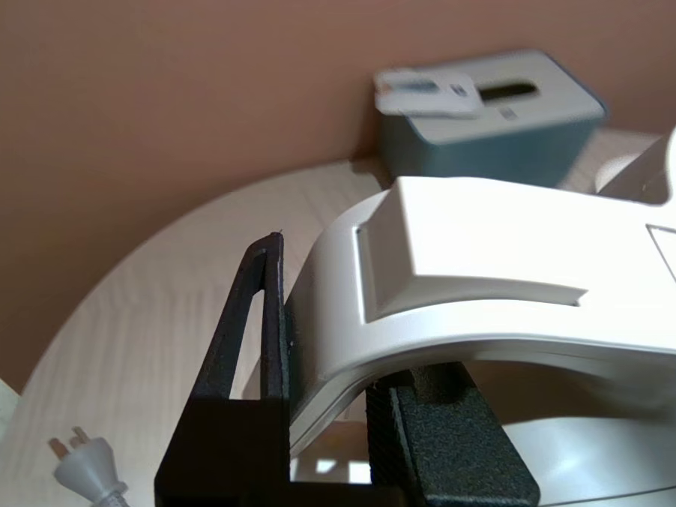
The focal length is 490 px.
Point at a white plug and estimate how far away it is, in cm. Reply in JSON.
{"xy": [87, 468], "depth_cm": 32.8}
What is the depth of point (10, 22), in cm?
35.1
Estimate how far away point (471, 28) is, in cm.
45.3
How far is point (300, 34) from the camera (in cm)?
41.7
